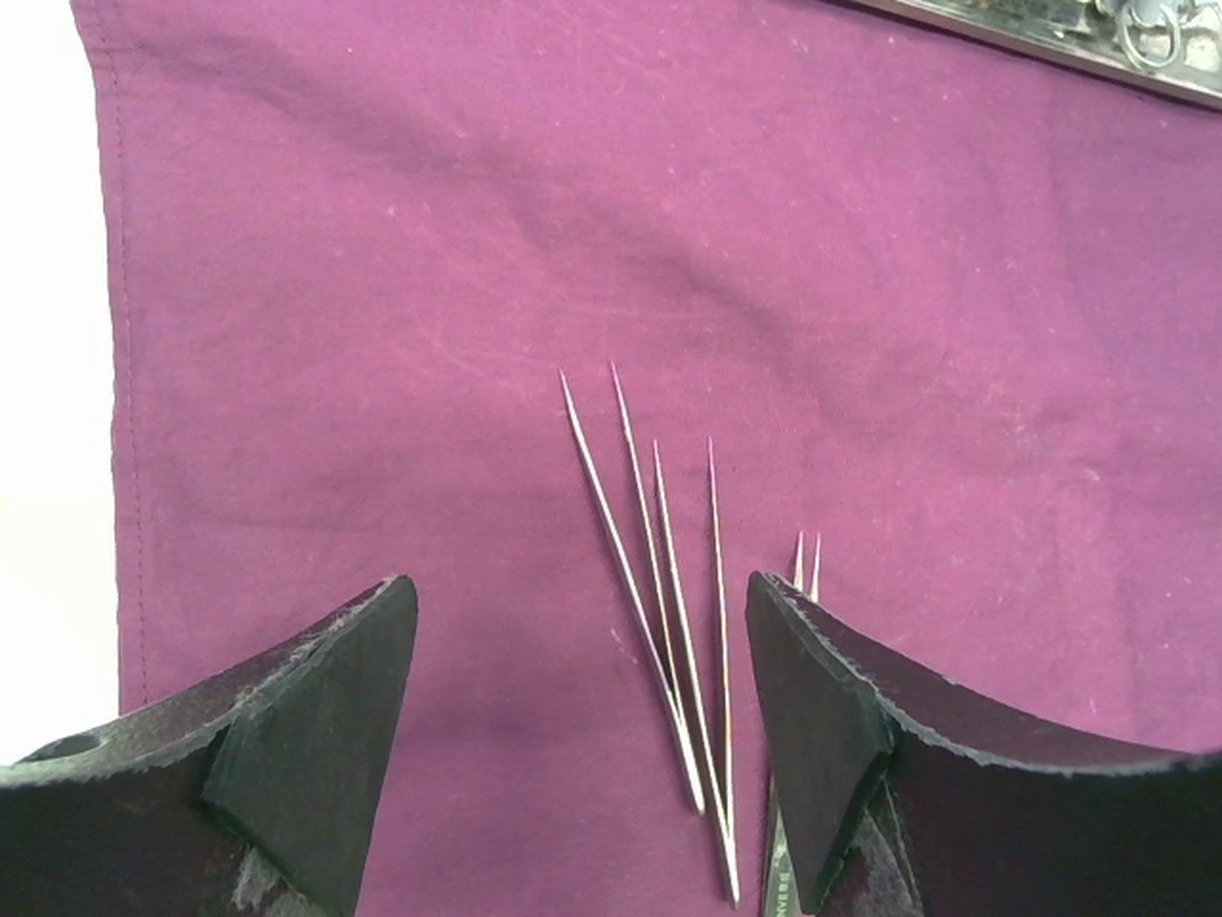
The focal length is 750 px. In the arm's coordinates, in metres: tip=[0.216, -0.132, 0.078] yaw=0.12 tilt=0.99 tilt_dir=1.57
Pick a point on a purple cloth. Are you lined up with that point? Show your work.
Purple cloth: at (898, 258)
Spot straight below the gripper: (548, 580)
Offset right in the picture ~ 0.115 m
Offset up in the picture ~ 0.106 m
Picture right, in the arm's axes = (cos(yaw), sin(yaw)) = (cos(0.12), sin(0.12)) = (0.993, 0.120)
Picture up, in the arm's axes = (-sin(yaw), cos(yaw)) = (-0.120, 0.993)
Move = offset right * picture right + offset up * picture up = 0.115 * (0.993, 0.120) + 0.106 * (-0.120, 0.993) = (0.101, 0.119) m
Target = tip + move = (0.216, -0.132) + (0.101, 0.119) = (0.317, -0.013) m
Distance to move = sqrt(0.101**2 + 0.119**2) = 0.156 m
Lined up (within 0.02 m)? 0.156 >= 0.02, so no
